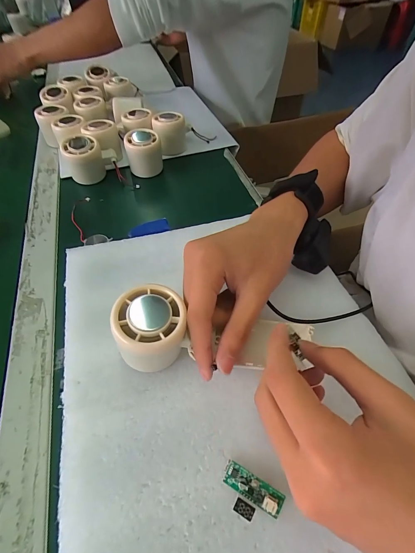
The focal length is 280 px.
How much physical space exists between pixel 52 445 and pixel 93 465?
61 millimetres

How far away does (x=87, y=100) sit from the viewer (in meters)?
0.533

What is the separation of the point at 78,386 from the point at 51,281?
15.1 centimetres

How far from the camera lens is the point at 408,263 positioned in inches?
8.56

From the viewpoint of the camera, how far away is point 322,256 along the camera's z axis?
27.5 cm

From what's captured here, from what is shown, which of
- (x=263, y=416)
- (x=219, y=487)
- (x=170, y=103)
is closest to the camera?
(x=263, y=416)

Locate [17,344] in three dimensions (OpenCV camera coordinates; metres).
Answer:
(-0.190, 0.068, 0.278)

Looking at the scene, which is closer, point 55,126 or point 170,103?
point 55,126

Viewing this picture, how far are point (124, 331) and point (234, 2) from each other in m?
0.735

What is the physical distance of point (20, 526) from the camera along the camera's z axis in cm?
19.3

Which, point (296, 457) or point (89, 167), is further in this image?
point (89, 167)

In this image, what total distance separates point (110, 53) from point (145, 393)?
2.321 ft

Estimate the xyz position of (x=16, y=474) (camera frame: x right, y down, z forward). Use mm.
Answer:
(-146, 151, 212)

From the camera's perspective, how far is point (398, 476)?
0.372 ft

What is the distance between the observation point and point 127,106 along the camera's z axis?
53.2 cm

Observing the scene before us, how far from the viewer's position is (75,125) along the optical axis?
0.462 metres

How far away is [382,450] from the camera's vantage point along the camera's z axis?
0.120 metres

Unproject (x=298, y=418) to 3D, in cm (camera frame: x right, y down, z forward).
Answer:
(4.3, 6.7, 13.0)

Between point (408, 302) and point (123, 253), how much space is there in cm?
28.2

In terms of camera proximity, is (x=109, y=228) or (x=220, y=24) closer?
(x=109, y=228)

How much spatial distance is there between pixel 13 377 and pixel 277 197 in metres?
0.301

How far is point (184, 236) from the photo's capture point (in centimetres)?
33.7

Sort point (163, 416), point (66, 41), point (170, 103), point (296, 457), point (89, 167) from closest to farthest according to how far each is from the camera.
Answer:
point (296, 457) → point (163, 416) → point (89, 167) → point (66, 41) → point (170, 103)
